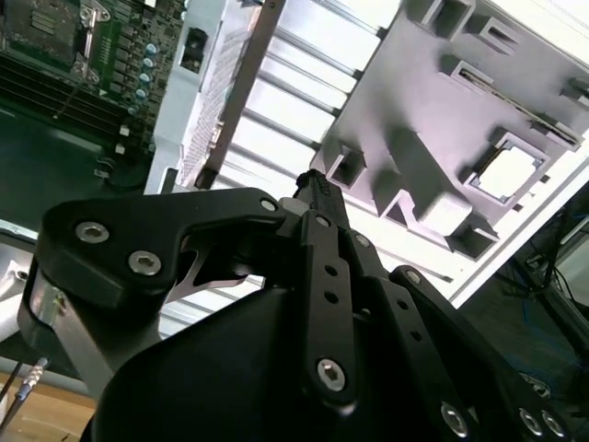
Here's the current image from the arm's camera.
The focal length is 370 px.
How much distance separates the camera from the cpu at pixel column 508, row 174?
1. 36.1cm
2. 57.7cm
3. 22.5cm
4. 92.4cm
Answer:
1. 36.1cm
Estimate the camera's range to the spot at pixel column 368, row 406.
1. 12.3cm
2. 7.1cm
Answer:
2. 7.1cm
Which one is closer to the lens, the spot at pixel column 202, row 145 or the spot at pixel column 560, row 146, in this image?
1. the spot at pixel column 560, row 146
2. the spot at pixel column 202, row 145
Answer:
2. the spot at pixel column 202, row 145
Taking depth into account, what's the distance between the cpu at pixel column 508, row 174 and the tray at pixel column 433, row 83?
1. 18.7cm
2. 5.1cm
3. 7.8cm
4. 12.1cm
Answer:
4. 12.1cm
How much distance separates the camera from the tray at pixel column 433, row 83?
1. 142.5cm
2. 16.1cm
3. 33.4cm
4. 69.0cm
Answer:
3. 33.4cm
